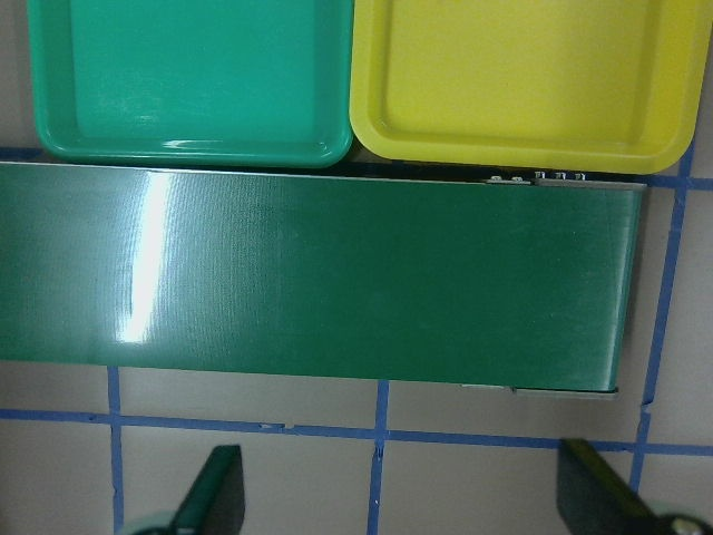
I need the approach-axis distance from the fingertips to the green tray at (218, 83). [centimetres] 28.4 centimeters
Looking at the wrist camera feed, what's the up/down separation between the green tray at (218, 83) and the gripper's pointing line? [centimetres] Up 17.8 centimeters
What lateral offset do the fingertips have to make up to be aligned with the yellow tray at (553, 84)? [centimetres] Right 14.3 centimeters
Which way is the green tray at (218, 83) from the gripper, left or right? Left
Camera-to-yellow tray at (553, 84) range? [centimetres] 41.6 centimeters
